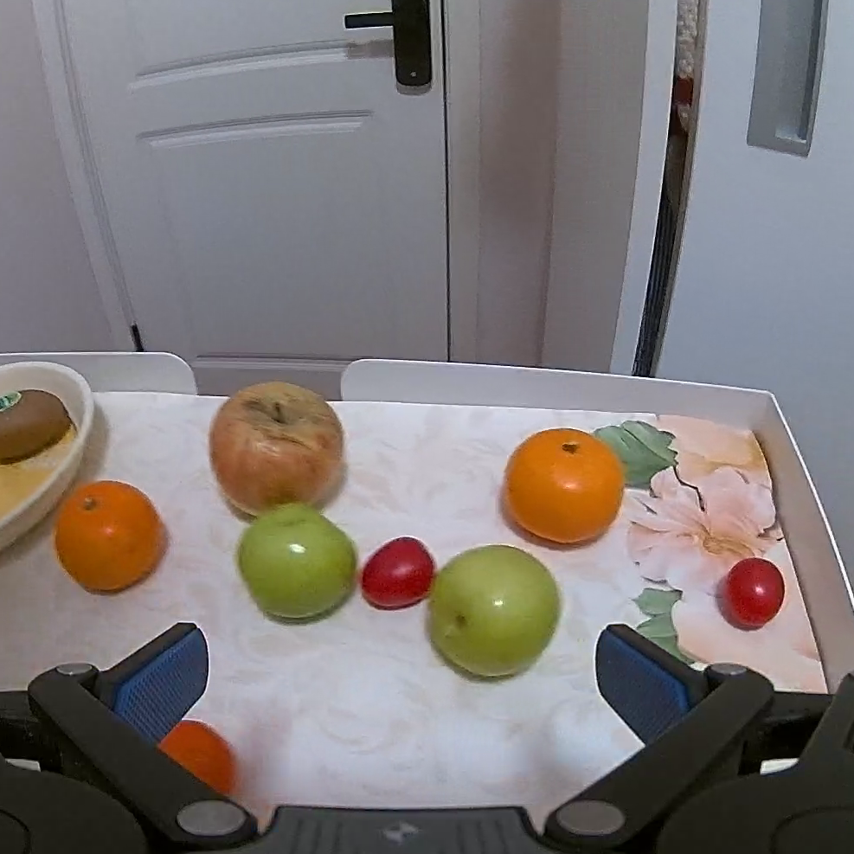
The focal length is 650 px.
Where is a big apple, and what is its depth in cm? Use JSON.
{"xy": [275, 446], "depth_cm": 30.7}
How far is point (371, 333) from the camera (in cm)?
139.1
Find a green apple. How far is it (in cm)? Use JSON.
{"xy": [297, 561], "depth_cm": 27.3}
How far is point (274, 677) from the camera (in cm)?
27.4
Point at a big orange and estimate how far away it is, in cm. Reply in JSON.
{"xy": [109, 536], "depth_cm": 29.3}
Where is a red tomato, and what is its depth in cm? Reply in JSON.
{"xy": [396, 572], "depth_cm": 29.1}
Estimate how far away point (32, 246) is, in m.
1.131
